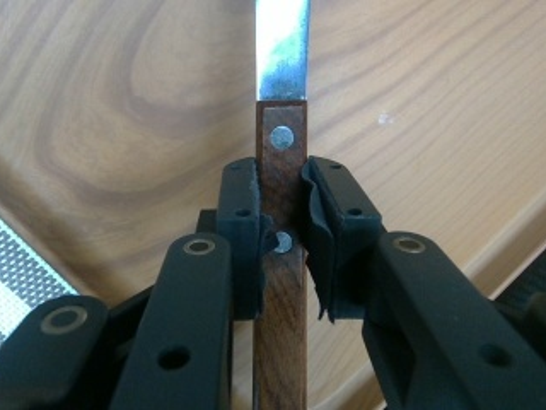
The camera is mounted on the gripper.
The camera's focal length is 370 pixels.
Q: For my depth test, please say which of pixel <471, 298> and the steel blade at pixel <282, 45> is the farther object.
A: steel blade at pixel <282, 45>
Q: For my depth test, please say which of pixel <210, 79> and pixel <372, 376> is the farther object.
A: pixel <372, 376>
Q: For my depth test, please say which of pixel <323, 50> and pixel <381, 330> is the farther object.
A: pixel <323, 50>
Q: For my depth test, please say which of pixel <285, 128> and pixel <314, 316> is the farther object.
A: pixel <314, 316>
